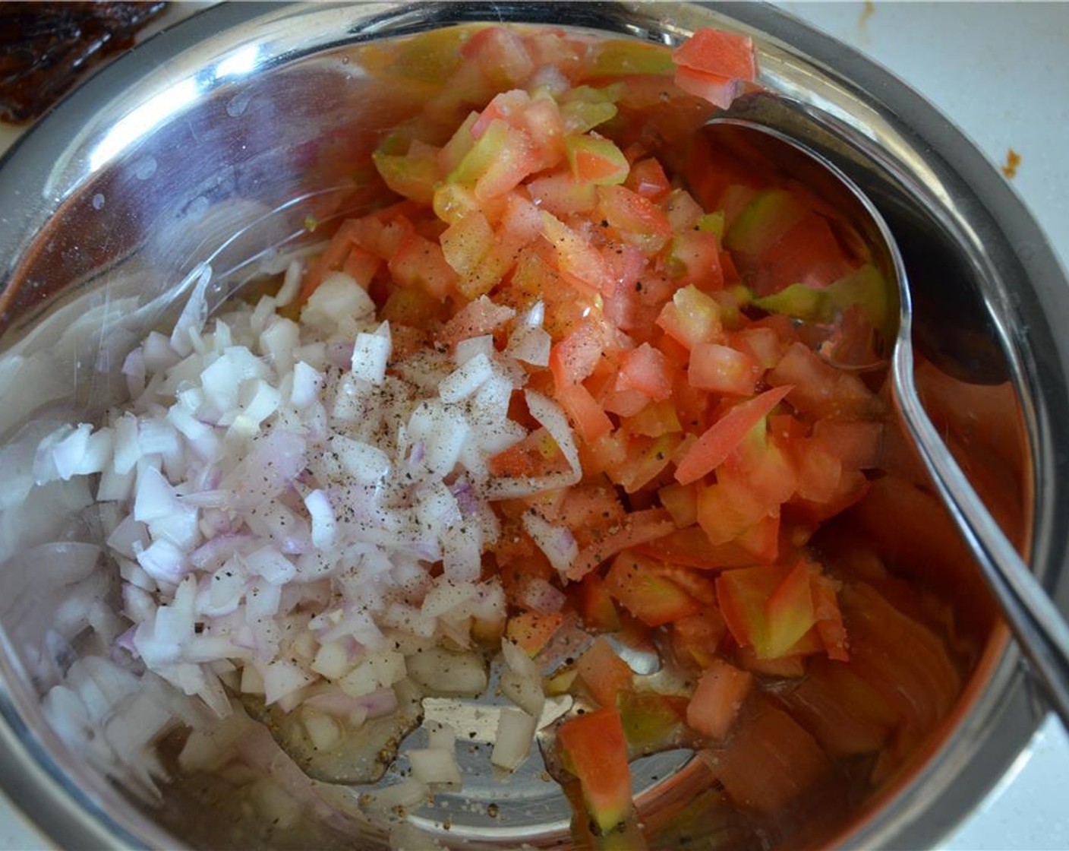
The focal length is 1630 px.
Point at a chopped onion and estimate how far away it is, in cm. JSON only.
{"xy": [552, 541], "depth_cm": 30.2}
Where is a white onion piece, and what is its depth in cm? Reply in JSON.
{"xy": [191, 309], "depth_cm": 31.7}
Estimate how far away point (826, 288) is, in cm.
30.7
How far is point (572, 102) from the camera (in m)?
0.309
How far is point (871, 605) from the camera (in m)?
0.298
